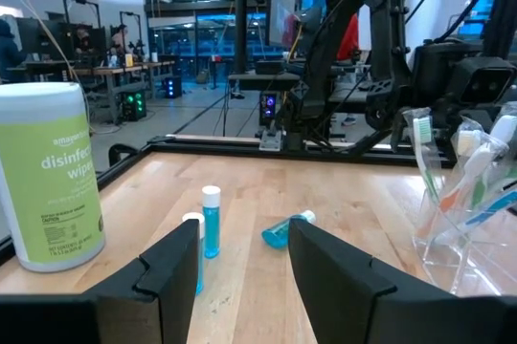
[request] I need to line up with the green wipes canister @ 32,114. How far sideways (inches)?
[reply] Roughly 7.7 inches left for the green wipes canister @ 32,114.
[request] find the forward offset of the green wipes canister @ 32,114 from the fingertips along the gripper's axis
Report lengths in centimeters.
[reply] 21.6 centimeters in the pointing direction.
